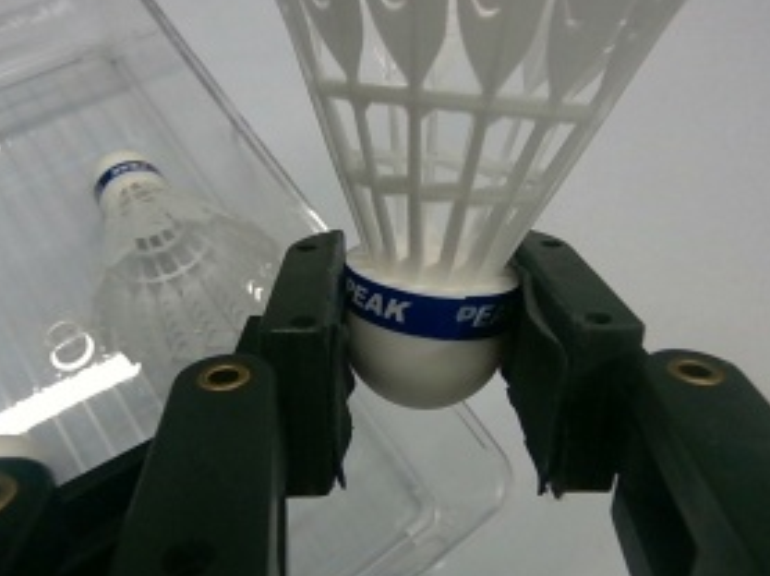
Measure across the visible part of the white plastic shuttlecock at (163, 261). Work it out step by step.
True size ~ 6.3 cm
Opposite edges: (111, 346), (202, 201)
Size in the image = sqrt((202 - 111)**2 + (346 - 201)**2) = 171 px
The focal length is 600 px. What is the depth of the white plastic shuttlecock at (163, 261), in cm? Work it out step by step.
Distance = focal length * true size / size in the image = 600 * 6.3 / 171 = 22.1 cm
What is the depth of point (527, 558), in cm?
21.1
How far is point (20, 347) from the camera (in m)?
0.215
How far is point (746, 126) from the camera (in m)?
0.319
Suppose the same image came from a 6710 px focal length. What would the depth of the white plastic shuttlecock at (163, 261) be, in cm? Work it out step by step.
Distance = focal length * true size / size in the image = 6710 * 6.3 / 171 = 247.2 cm
